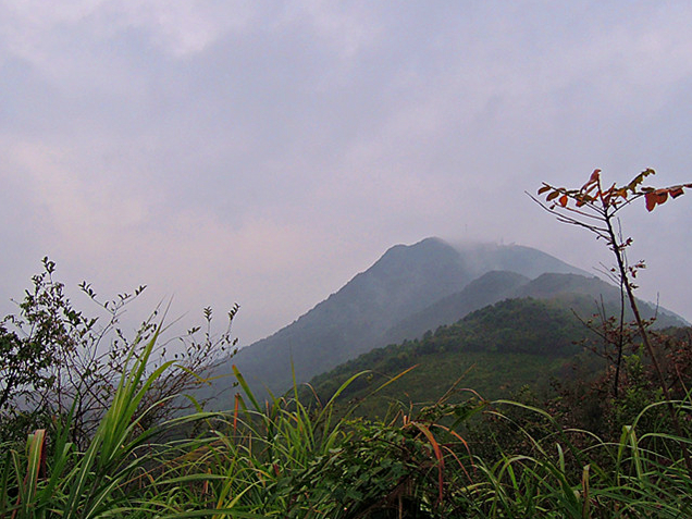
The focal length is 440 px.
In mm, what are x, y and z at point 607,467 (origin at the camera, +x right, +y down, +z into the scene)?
(1559, 1242, 2697)

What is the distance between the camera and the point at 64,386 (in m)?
4.03

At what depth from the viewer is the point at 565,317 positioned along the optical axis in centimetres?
4401

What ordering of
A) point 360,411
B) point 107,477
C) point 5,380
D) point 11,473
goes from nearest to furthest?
1. point 107,477
2. point 11,473
3. point 5,380
4. point 360,411

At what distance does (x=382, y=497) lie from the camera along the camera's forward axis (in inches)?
42.8

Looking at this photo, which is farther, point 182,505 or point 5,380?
point 5,380

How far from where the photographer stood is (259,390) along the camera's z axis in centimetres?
264

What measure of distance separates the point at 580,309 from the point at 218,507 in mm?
56108

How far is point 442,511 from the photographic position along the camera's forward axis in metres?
1.18

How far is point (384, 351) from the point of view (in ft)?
168

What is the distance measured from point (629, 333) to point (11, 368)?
538cm

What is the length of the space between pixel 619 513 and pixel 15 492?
2.29m

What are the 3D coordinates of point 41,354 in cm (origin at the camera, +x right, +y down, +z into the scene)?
(-284, 89, 408)

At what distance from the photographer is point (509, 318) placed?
48.1 meters

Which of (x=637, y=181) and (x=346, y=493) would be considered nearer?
(x=346, y=493)

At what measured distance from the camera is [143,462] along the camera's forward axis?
1.52 meters

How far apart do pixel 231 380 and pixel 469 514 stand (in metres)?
2.87

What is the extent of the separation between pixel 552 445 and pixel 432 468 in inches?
58.8

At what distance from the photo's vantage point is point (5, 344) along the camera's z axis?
400cm

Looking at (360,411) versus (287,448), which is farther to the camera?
(360,411)

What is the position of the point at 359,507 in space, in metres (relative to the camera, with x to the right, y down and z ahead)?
(0.03, 0.62, 1.12)

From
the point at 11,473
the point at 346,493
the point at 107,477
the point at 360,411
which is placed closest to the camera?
the point at 346,493

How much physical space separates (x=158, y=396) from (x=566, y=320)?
45.4 m
